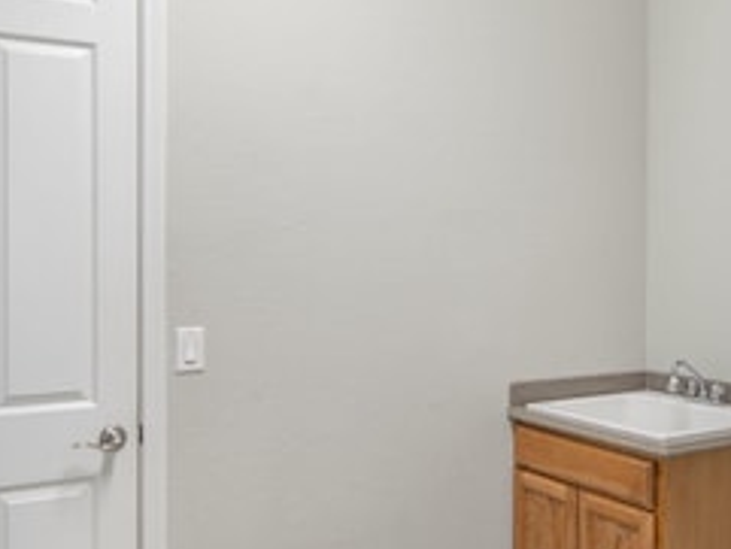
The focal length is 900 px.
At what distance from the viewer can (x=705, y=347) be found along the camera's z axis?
3.08 m

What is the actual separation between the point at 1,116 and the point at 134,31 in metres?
0.40

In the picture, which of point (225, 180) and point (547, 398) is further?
point (547, 398)

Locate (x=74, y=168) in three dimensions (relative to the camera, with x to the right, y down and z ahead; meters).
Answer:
(-0.73, -0.27, 2.40)

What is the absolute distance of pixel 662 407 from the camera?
3.14 meters

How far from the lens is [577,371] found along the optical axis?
319 centimetres

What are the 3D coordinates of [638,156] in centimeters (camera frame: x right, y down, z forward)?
(103, -44, 330)

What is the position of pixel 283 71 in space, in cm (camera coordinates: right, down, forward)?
(-23, -59, 266)

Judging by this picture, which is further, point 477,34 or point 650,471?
point 477,34

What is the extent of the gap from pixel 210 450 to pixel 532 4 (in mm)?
1814

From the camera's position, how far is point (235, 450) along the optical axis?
261 cm

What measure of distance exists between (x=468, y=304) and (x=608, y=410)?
65 cm

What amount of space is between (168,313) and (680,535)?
5.08 feet

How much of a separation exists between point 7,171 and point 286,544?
4.21 ft

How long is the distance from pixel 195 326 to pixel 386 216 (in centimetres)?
68

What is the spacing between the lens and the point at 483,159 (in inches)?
118

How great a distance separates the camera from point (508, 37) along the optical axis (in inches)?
119

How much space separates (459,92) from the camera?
294 centimetres

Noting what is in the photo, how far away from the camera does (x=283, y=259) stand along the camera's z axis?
8.76 feet

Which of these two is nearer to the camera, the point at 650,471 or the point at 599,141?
the point at 650,471

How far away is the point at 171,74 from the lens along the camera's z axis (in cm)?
251
